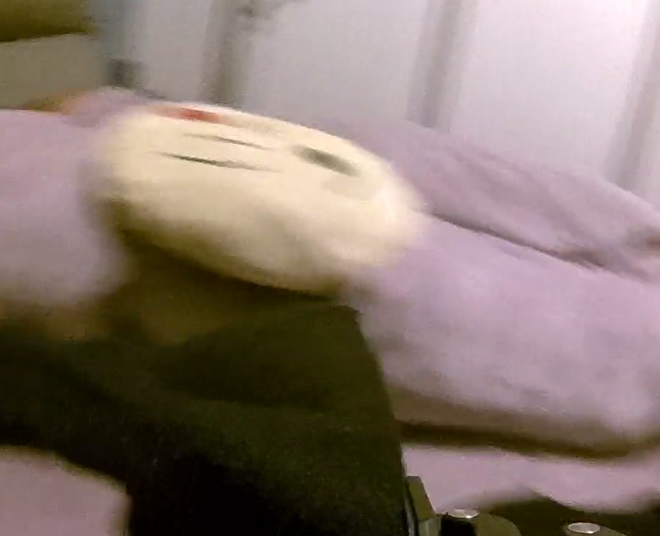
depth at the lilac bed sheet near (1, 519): 327 mm
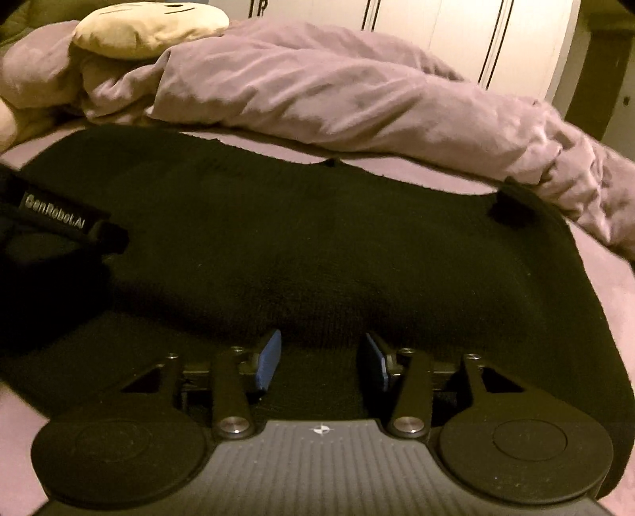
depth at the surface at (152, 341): 122 mm
